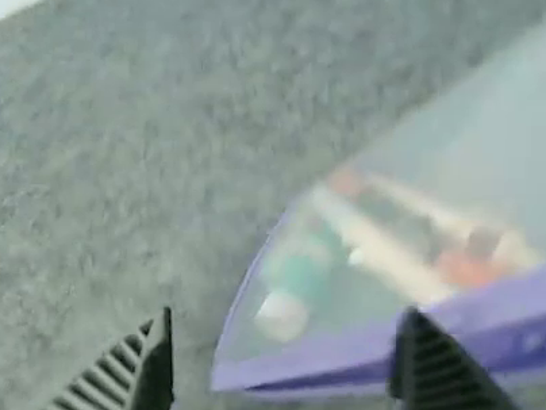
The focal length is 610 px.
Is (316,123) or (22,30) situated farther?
(22,30)

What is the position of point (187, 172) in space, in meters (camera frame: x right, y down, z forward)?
(-0.051, -0.019, 0.358)

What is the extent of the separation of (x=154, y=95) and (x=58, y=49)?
9.2 centimetres

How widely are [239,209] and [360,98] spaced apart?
0.110 m

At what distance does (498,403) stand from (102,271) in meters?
0.255

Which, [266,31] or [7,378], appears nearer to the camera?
[7,378]

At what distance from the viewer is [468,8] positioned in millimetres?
432

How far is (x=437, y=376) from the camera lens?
0.105 metres

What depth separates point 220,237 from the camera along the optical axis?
12.96 inches

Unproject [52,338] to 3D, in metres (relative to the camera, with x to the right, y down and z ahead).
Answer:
(-0.111, 0.067, 0.297)

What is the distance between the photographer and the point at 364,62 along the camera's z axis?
16.00 inches

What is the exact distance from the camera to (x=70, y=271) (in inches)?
12.60

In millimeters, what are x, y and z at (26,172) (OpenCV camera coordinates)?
(-151, -20, 364)

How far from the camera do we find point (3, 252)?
0.329 m

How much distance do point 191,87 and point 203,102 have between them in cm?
1.7

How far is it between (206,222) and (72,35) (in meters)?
0.202

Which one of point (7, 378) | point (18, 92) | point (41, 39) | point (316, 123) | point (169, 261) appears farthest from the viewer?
point (41, 39)

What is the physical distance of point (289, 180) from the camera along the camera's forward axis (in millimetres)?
350

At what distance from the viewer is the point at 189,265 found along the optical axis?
1.046 ft

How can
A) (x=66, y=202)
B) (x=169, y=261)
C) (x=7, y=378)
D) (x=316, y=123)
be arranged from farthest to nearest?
(x=316, y=123) → (x=66, y=202) → (x=169, y=261) → (x=7, y=378)

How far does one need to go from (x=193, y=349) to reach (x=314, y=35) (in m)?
0.238

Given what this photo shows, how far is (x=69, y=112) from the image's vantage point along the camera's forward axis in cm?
39.2

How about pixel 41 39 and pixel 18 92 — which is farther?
pixel 41 39
